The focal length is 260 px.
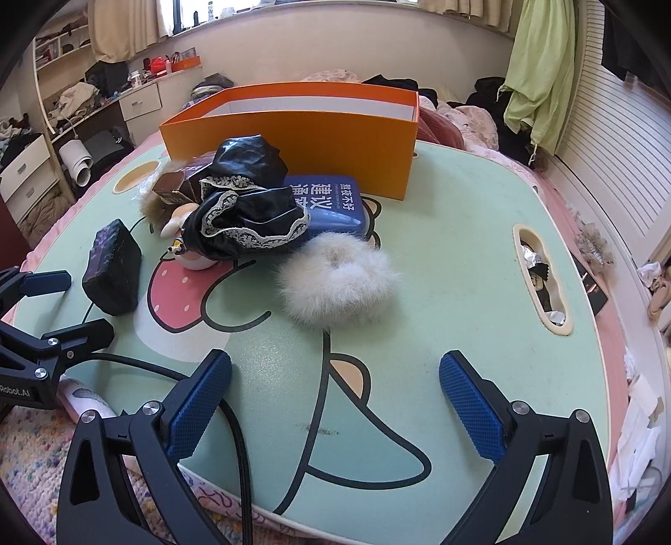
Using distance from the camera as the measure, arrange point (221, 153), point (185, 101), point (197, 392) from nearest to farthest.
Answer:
1. point (197, 392)
2. point (221, 153)
3. point (185, 101)

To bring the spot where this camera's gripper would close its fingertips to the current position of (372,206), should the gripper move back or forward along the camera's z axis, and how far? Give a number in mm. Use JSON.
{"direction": "forward", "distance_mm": 56}

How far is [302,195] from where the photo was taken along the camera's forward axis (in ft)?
0.52

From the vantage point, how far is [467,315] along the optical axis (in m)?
0.13

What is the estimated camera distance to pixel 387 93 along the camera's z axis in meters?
0.21

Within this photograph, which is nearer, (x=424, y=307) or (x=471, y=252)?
(x=424, y=307)

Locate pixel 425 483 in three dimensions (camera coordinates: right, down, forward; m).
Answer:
(0.039, 0.085, 0.079)

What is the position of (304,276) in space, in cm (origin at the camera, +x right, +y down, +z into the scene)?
(-1.3, -0.2, 11.5)

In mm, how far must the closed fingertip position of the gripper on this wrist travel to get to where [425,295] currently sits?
58

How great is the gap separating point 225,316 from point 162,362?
0.04 metres

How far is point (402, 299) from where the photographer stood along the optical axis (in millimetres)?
136

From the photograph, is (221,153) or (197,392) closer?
(197,392)

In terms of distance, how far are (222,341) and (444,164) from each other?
0.26 meters

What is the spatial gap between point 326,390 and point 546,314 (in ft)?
0.49

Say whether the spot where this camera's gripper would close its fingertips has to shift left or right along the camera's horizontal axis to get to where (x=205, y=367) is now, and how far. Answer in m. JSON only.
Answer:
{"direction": "left", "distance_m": 0.052}

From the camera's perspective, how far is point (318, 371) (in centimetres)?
11.2

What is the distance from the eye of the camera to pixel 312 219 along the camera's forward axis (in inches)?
5.63

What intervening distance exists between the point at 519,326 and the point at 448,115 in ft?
2.67

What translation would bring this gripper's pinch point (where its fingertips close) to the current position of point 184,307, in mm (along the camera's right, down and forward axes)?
(-88, -21, 2)

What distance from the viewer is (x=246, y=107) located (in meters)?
0.26

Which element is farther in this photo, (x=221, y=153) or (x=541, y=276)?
(x=541, y=276)

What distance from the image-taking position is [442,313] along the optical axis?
130 mm

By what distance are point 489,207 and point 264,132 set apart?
0.650 ft

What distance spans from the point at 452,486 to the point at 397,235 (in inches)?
5.87

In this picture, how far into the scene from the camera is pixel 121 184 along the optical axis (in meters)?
0.25

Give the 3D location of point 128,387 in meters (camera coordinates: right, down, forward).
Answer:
(-0.113, 0.058, 0.099)

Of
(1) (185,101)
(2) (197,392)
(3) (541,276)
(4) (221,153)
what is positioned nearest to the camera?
(2) (197,392)
